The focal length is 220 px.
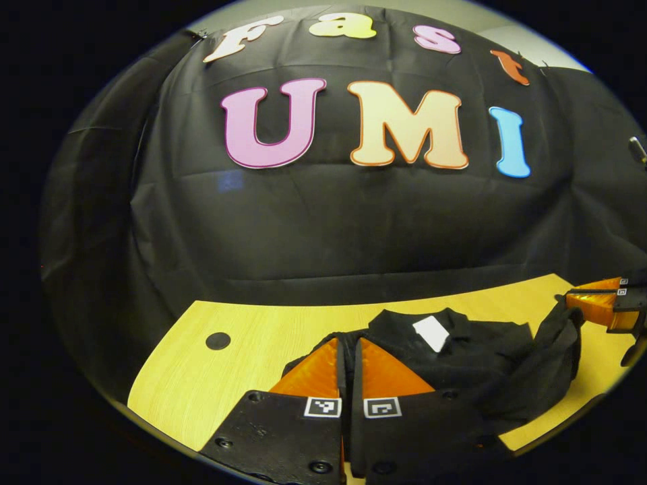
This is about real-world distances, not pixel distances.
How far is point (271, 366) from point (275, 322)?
0.118 m

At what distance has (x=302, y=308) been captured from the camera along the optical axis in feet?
1.388

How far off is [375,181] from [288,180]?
0.723 ft

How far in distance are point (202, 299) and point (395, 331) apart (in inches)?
24.89

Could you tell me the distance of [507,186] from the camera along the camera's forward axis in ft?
1.515

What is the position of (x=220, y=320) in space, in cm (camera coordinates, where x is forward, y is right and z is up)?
(37.3, -21.5, -17.8)

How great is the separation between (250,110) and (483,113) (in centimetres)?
67.6

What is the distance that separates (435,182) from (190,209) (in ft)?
2.341

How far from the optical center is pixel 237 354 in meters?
0.286

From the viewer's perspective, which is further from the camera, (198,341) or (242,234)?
(242,234)

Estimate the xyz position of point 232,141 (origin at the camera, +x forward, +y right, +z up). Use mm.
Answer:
(487, -259, 311)

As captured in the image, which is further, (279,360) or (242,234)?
(242,234)

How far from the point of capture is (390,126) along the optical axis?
451mm

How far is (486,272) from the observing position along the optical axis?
599 millimetres

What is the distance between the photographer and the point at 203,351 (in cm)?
28.3

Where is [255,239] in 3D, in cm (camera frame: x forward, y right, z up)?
(56.4, -18.6, 1.0)

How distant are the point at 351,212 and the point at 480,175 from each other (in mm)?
406

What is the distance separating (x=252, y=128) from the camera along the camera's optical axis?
18.73 inches

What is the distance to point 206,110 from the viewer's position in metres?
0.454

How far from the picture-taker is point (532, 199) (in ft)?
1.513
